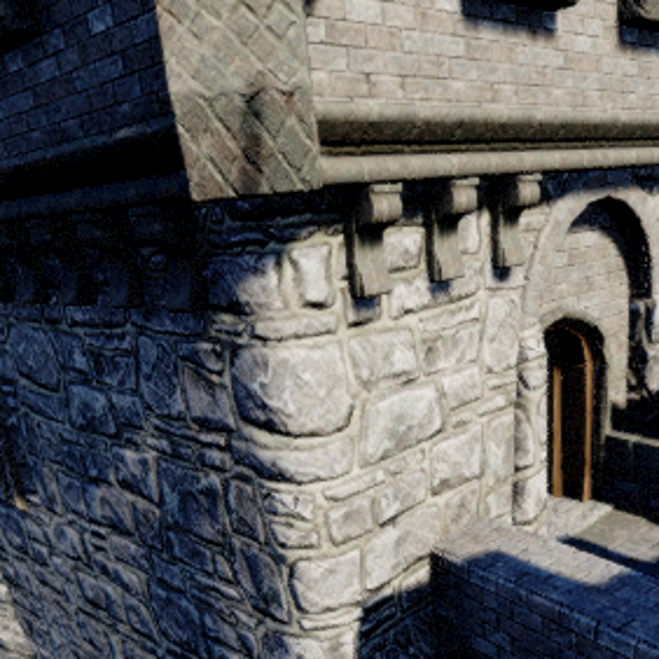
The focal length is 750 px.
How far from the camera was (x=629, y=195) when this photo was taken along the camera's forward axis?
9.42 metres

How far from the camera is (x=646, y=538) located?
9.03 m

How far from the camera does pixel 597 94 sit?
7927 mm

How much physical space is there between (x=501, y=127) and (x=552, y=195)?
1819mm

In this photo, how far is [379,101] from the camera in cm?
584

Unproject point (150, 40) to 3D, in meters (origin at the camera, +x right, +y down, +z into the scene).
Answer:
(-1.15, -1.80, 5.53)

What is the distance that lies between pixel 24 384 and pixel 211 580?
159 inches

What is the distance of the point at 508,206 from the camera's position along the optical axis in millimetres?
7483

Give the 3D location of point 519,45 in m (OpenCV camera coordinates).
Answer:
(1.64, -2.31, 6.98)

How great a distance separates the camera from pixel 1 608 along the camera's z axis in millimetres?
12857

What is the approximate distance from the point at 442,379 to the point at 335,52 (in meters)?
3.07

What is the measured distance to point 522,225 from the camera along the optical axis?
317 inches

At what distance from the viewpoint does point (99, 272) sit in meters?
7.77

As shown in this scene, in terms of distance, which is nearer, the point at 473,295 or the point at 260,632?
the point at 260,632

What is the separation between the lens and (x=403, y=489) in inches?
274

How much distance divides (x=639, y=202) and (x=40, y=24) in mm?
6806

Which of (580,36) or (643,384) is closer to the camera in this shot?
(580,36)

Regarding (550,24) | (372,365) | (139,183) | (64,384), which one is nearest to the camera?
(139,183)

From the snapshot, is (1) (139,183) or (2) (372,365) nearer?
(1) (139,183)

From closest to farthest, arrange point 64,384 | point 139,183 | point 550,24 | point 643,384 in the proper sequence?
point 139,183 → point 550,24 → point 64,384 → point 643,384

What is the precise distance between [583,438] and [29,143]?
7.51 m

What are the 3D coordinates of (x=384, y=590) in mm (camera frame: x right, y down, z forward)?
(527, 2515, 6834)

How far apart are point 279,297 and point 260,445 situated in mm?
1265
